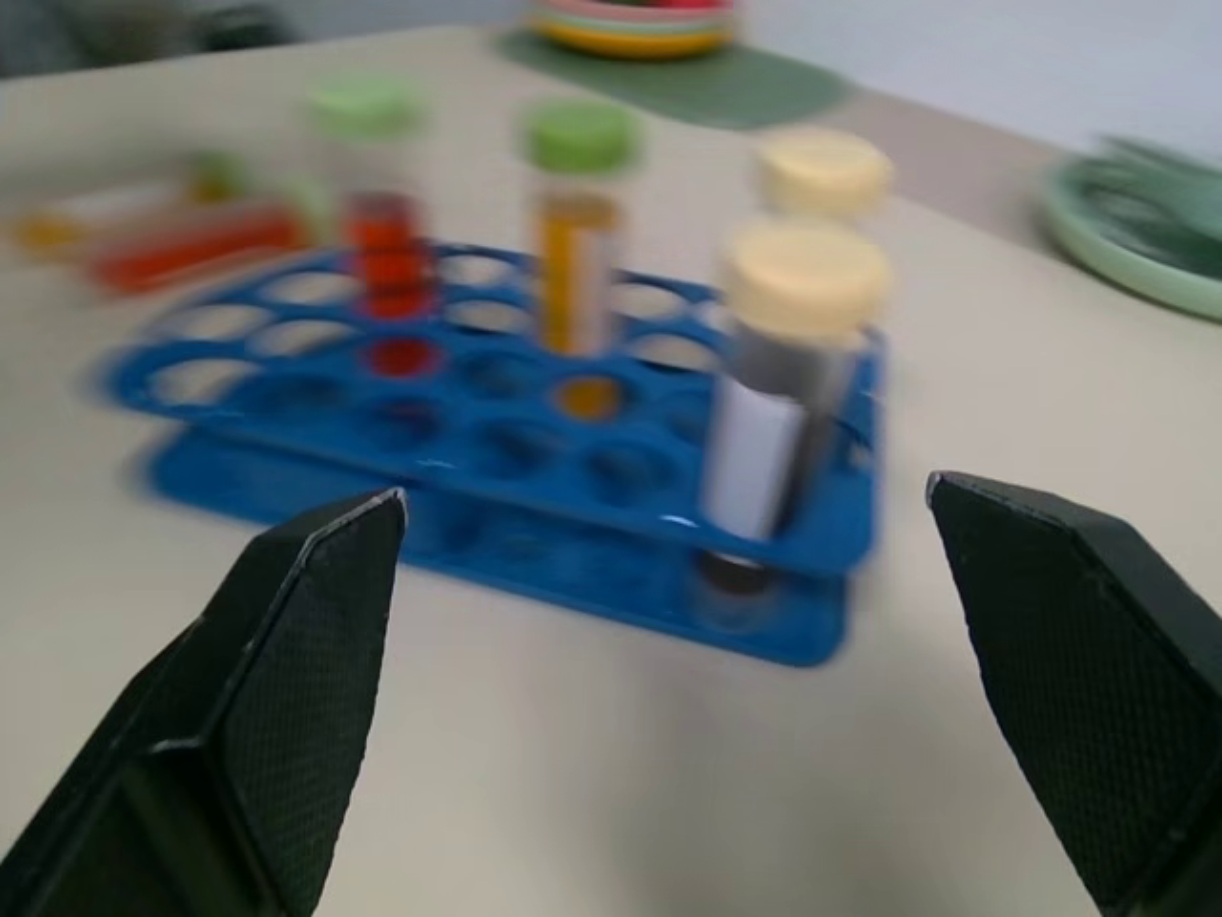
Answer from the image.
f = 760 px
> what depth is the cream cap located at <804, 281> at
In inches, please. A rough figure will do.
about 6 in
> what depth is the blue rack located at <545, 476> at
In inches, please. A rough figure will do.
about 8 in
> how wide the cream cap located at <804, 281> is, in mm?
about 36 mm
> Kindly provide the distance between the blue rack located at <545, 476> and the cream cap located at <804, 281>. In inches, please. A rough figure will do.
about 4 in
